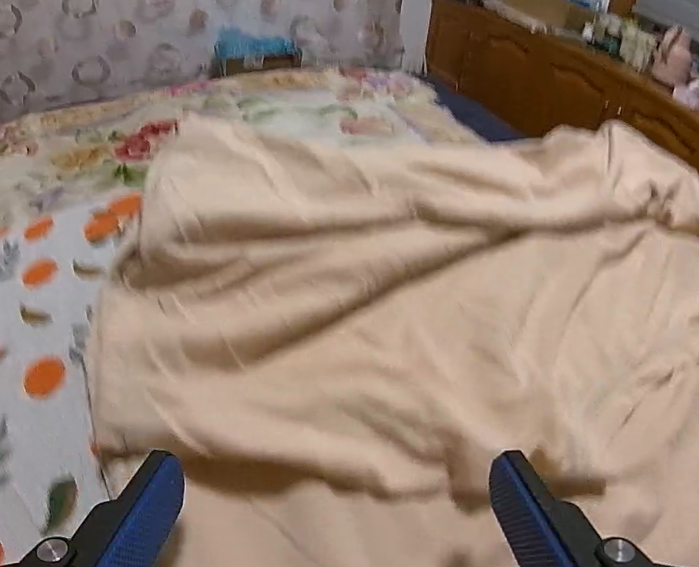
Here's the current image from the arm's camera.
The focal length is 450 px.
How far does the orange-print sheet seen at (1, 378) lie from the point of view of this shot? 6.0 in
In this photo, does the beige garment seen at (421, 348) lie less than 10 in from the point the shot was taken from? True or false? true
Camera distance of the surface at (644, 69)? 52.7 in
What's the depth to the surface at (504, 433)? 6.2 in
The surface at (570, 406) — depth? 6.8 in
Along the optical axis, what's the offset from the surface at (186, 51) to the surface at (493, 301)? -55.9 in
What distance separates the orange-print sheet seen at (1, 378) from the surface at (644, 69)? 76.7 in
